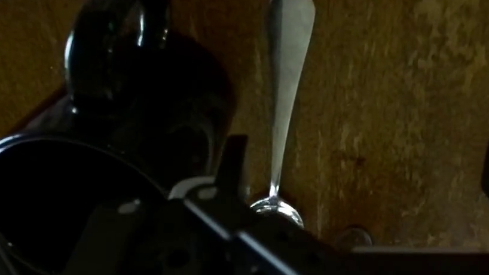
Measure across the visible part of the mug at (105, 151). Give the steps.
Real size ≈ 12.4 cm
Endpoints: (28, 266), (184, 36)
Size in pixels = √((184 - 28)² + (266 - 36)²) = 278 px
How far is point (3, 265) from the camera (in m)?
0.30
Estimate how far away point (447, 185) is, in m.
0.26
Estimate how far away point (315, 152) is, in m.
0.26
